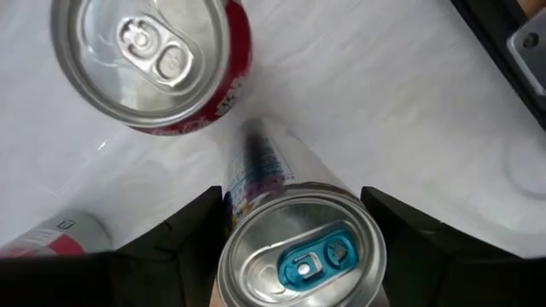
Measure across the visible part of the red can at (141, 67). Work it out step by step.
Physical span ≈ 5.9 cm
Edge pixels: (61, 67), (250, 67)
Span in pixels = 250 − 61 = 189 px
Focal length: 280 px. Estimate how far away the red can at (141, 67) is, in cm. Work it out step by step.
Distance = focal length × physical span / span in pixels = 280 × 5.9 / 189 = 8.7 cm
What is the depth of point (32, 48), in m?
0.197
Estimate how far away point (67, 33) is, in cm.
8.1
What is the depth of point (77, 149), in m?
0.216
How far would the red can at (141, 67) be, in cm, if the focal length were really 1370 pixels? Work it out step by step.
Distance = focal length × physical span / span in pixels = 1370 × 5.9 / 189 = 42.8 cm
